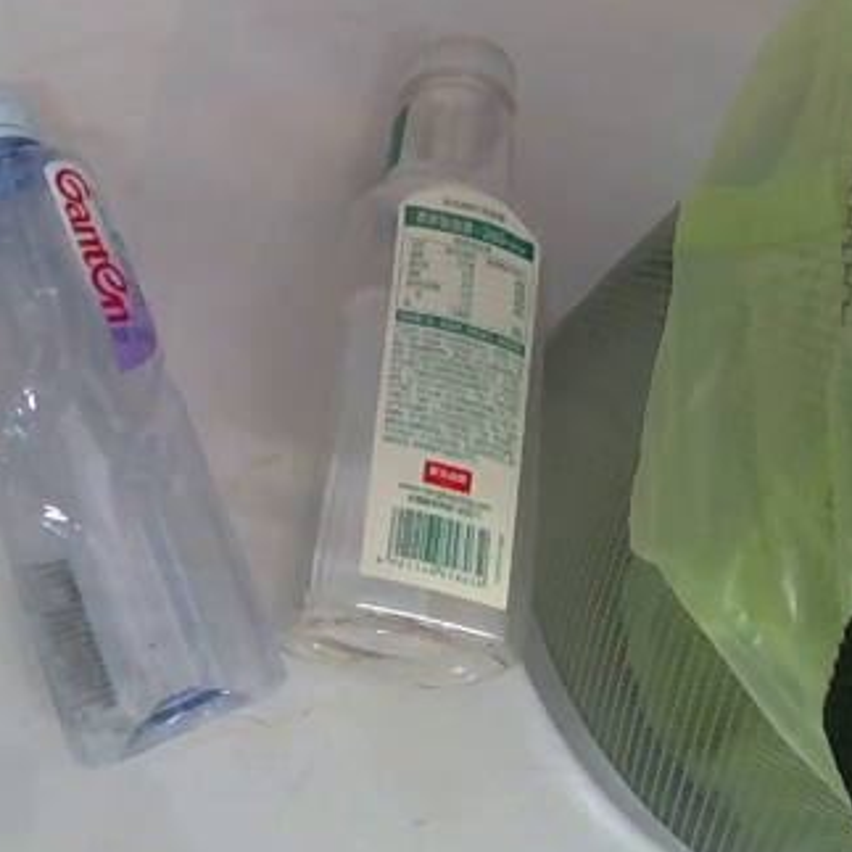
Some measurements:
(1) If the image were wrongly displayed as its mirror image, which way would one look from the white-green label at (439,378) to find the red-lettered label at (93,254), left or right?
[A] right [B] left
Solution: A
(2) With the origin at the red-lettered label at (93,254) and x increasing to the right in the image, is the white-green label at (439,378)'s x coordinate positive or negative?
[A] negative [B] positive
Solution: B
